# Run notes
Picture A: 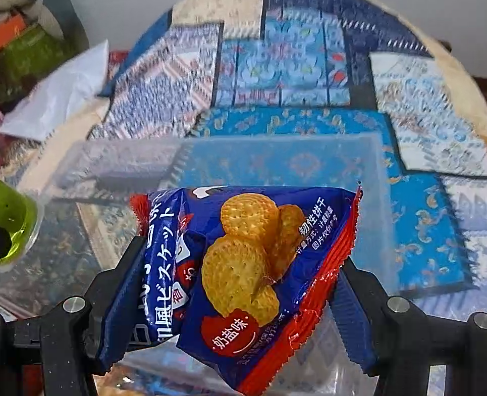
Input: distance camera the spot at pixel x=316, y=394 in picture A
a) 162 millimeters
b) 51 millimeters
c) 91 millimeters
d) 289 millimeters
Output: a
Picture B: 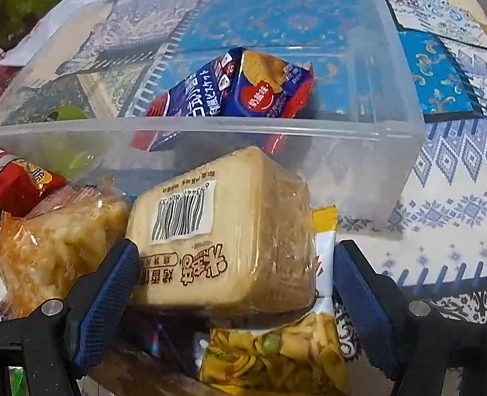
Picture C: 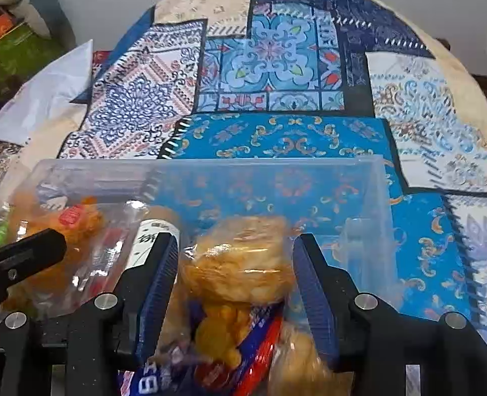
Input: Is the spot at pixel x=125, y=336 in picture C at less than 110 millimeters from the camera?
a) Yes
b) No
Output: a
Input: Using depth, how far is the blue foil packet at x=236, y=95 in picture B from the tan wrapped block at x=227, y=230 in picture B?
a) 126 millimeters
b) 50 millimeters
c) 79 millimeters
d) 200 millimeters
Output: c
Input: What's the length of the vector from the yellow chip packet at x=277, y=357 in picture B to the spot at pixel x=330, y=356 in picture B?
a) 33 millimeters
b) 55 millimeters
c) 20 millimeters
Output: c
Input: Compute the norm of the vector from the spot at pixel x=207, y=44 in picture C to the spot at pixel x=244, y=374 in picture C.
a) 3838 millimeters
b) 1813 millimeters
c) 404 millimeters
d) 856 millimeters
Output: c
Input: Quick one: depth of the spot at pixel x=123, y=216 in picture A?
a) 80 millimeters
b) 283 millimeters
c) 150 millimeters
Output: b
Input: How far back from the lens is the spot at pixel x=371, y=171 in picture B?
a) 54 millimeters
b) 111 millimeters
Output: b
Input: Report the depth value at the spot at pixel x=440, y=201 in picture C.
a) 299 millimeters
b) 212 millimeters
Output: b
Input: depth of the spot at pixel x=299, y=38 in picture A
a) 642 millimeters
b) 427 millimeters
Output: b
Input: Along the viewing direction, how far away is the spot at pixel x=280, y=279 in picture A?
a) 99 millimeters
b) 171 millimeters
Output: a
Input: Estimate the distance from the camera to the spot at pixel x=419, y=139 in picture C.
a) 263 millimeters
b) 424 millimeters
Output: a
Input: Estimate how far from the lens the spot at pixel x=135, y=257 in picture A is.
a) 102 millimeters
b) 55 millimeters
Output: a
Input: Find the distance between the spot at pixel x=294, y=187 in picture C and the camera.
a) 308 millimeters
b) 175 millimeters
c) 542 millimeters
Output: b
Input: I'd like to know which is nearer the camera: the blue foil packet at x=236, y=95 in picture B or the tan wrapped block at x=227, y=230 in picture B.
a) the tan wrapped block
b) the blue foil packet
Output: a
